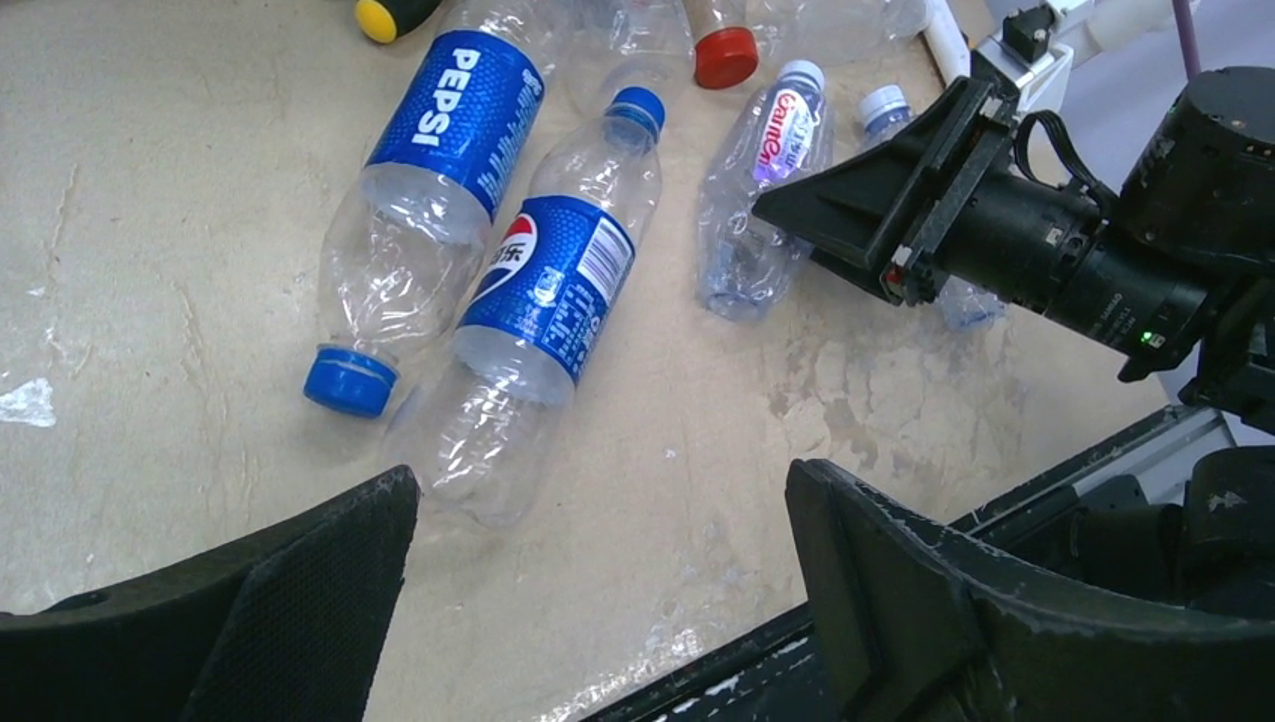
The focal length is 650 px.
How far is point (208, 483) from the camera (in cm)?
23.9
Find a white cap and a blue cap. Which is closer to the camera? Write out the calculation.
White cap: pixel (799, 68), depth ≈ 41.1 cm
Blue cap: pixel (352, 379), depth ≈ 24.2 cm
Compare the depths: 24.2 < 41.1
Closer: blue cap
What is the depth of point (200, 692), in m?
0.069
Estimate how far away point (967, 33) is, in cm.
61.8
